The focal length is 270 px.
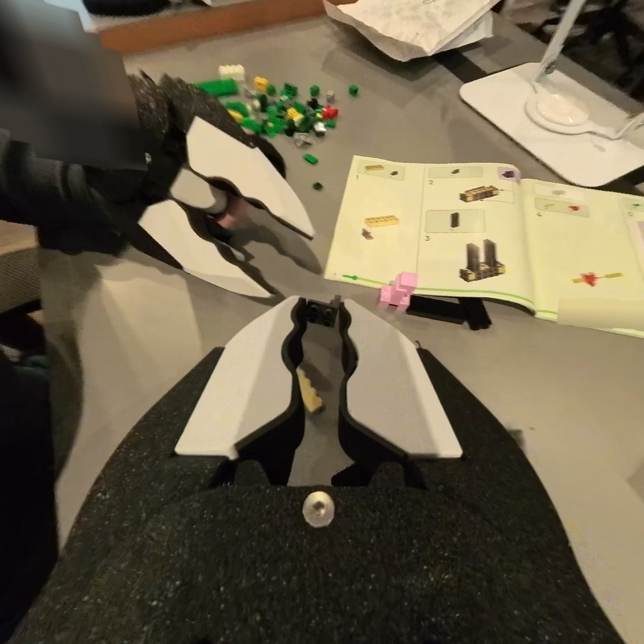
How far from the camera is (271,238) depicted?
0.901ft

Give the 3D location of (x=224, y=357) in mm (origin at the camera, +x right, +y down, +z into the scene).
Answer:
(-32, 12, 90)

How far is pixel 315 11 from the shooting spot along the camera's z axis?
0.463 metres

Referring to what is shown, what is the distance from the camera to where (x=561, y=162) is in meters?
0.317

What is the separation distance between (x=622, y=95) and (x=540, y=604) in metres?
0.625

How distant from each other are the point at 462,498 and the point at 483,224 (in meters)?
0.279

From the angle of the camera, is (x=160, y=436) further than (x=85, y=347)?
No

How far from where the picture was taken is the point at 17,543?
18.5 cm

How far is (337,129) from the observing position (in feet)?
1.132

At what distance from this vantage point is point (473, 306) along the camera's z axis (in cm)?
23.5

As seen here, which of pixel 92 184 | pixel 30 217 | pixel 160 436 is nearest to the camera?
pixel 160 436

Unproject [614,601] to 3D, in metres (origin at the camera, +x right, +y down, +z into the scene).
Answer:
(0.174, 0.167, 0.162)

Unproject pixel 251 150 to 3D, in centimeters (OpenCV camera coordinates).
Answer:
(-3.8, -9.4, 14.8)

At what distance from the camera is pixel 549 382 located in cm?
21.6

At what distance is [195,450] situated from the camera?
63 mm

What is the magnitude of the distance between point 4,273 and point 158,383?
0.280 metres

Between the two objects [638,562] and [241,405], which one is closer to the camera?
[241,405]

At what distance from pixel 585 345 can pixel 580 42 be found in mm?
2692

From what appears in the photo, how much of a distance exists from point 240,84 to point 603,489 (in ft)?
1.902

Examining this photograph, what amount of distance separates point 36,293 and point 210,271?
295 mm

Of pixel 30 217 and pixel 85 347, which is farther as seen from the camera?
pixel 30 217

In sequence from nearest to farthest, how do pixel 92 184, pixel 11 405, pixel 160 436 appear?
pixel 160 436 → pixel 92 184 → pixel 11 405

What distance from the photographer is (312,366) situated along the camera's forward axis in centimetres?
22.2
